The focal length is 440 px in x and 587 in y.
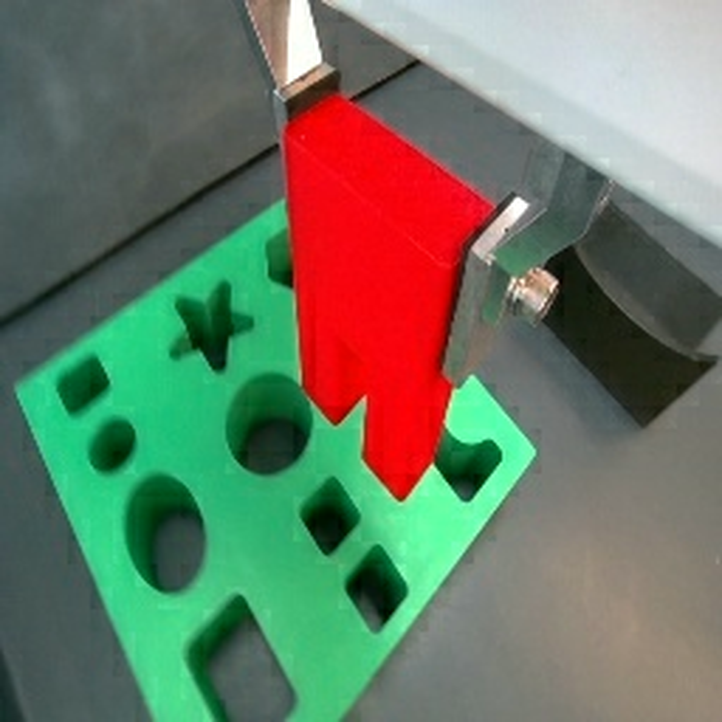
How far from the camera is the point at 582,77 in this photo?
0.063 m

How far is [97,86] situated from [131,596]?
0.303 m

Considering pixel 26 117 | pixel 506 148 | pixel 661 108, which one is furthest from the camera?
pixel 506 148

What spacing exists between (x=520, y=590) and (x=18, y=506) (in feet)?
1.107

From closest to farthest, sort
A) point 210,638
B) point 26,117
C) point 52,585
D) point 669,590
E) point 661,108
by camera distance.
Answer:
point 661,108, point 210,638, point 52,585, point 669,590, point 26,117

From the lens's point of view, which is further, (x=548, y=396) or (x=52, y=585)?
(x=548, y=396)

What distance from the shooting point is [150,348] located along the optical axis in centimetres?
28.9

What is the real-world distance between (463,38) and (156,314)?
275mm

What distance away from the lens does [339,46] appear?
474mm

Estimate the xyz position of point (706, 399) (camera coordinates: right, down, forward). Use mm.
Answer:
(297, 22, 367)

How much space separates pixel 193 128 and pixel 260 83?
0.076 meters

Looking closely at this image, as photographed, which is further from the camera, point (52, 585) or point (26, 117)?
point (26, 117)

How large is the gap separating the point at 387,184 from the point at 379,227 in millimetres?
10

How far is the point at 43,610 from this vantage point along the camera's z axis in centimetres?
26.7

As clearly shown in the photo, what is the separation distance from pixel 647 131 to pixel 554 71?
1.4cm

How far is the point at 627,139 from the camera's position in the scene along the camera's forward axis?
0.205 ft

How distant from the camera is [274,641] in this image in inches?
8.90

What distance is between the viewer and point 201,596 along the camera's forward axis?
9.12 inches

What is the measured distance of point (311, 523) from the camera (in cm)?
29.1

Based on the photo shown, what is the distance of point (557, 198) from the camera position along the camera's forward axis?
0.092 metres

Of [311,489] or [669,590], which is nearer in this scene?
[311,489]

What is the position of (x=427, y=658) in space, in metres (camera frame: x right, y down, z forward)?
(0.047, 0.138, 0.274)

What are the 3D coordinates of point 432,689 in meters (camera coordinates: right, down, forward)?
(0.049, 0.149, 0.268)
